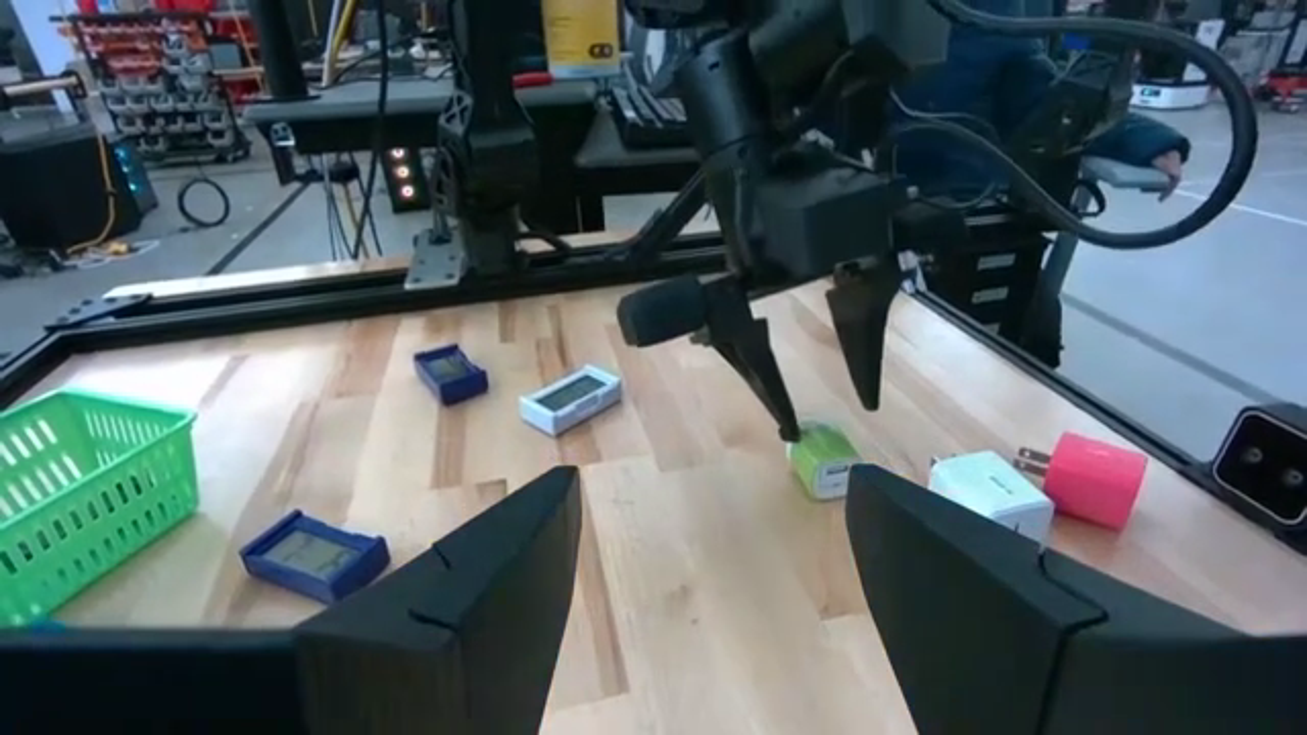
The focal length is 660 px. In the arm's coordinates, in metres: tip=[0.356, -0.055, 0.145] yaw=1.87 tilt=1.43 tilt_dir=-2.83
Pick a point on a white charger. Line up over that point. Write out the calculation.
White charger: at (977, 478)
Going straight down, the gripper lands: below the picture
Offset right in the picture ≈ 0.138 m
Offset up in the picture ≈ 0.174 m
Picture right, in the arm's axes = (cos(yaw), sin(yaw)) = (cos(1.87), sin(1.87)) = (-0.295, 0.956)
Picture up, in the arm's axes = (-sin(yaw), cos(yaw)) = (-0.956, -0.295)
Move = offset right · picture right + offset up · picture up = 0.138 · (-0.295, 0.956) + 0.174 · (-0.956, -0.295) = (-0.207, 0.081) m
New position = tip + move = (0.356, -0.055) + (-0.207, 0.081) = (0.149, 0.026) m
Distance to move = √((-0.207)² + 0.081²) = 0.222 m
Lined up before moving (within 0.02 m)? 0.222 ≥ 0.02, so no
